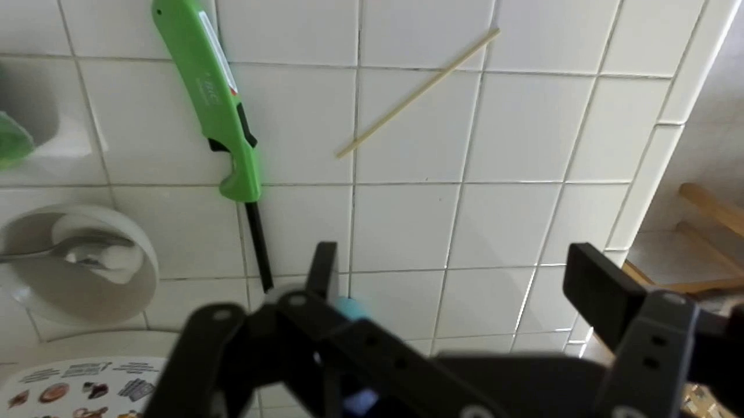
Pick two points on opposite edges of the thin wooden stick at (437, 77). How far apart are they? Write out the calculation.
Physical size ≈ 18.0 cm
Edge pixels: (337, 158), (498, 29)
Apparent size = √((498 − 337)² + (158 − 29)²) = 206 px
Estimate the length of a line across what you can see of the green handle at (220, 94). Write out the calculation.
Physical size ≈ 3.7 cm
Edge pixels: (193, 105), (237, 88)
Apparent size = √((237 − 193)² + (105 − 88)²) = 47 px
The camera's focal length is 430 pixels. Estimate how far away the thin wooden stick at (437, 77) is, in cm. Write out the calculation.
Depth = focal length × physical size ÷ apparent size = 430 × 18.0 ÷ 206 = 37.6 cm
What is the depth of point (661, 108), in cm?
42.0
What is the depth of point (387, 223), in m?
0.448
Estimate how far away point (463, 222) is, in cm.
46.0
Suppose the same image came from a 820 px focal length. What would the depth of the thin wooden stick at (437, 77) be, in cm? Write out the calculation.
Depth = focal length × physical size ÷ apparent size = 820 × 18.0 ÷ 206 = 71.7 cm
